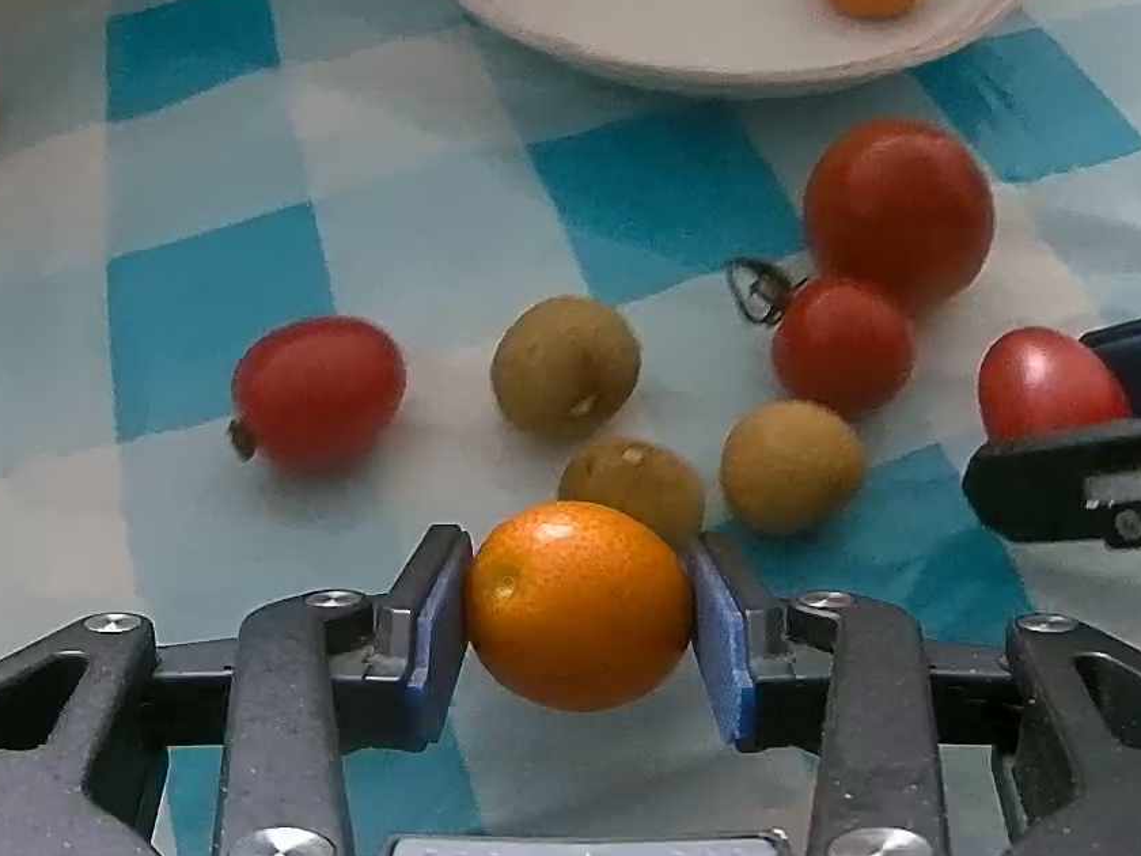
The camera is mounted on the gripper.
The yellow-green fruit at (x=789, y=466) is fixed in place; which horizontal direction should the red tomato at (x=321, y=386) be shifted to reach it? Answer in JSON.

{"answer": "right"}

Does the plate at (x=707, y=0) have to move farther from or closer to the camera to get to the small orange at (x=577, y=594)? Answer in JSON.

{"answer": "closer"}

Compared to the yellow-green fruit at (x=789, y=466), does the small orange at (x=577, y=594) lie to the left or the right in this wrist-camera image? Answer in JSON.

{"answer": "left"}

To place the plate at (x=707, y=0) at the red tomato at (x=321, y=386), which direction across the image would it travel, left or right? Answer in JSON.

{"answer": "left"}

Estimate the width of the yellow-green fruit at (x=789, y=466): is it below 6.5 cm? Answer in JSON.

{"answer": true}

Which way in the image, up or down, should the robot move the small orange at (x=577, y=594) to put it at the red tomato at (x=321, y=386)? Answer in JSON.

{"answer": "up"}

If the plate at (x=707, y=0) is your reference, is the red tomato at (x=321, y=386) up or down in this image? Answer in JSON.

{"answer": "down"}

